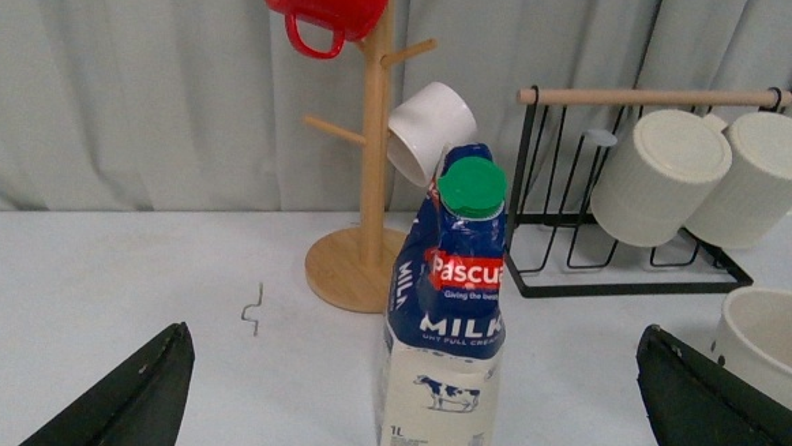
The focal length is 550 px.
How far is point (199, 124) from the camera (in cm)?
54.0
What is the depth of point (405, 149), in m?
0.460
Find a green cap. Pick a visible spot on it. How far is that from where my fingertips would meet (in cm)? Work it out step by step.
Where the fingertips would meet: at (403, 329), depth ≈ 10.2 cm
Green cap: at (472, 188), depth ≈ 26.0 cm
Ahead = object depth - fingertip depth = 26.0 - 10.2 = 15.8 cm
Right of the fingertips ≈ 4.7 cm
Down from the fingertips ≈ -3.4 cm
Total distance = sqrt(ahead^2 + right^2 + down^2) = sqrt(15.8^2 + 4.7^2 + (-3.4)^2) = 16.8 cm
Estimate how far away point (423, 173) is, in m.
0.474
